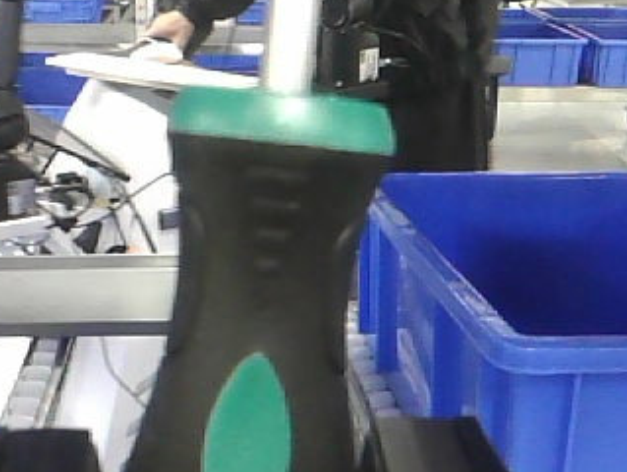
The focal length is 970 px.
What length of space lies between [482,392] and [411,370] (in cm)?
19.9

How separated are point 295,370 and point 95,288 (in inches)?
39.89

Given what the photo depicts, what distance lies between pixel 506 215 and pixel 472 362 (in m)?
0.416

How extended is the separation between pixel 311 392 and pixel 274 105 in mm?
31

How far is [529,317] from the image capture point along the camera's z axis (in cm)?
100.2

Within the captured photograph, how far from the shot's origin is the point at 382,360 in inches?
34.80

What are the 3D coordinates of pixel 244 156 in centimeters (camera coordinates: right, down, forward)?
(-0.7, -0.8, 10.2)

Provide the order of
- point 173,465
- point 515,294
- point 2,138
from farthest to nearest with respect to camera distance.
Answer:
1. point 2,138
2. point 515,294
3. point 173,465

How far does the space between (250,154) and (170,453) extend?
0.107 ft

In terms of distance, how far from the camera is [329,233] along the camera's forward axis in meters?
0.106

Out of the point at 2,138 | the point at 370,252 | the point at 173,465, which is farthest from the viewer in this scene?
the point at 2,138

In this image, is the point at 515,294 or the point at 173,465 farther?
the point at 515,294

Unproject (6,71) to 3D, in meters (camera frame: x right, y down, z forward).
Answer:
(-0.385, -0.206, 1.193)

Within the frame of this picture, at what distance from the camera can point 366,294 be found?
35.69 inches

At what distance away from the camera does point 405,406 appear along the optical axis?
79.4 cm

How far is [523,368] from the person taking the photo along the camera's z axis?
52.0 centimetres

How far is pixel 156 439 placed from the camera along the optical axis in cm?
10.0

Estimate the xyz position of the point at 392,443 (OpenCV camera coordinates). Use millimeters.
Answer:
(9, 23, 109)

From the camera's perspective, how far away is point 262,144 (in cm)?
10.2

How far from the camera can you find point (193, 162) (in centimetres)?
10.3

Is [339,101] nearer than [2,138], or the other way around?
[339,101]

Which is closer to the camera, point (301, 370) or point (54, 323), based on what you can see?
point (301, 370)
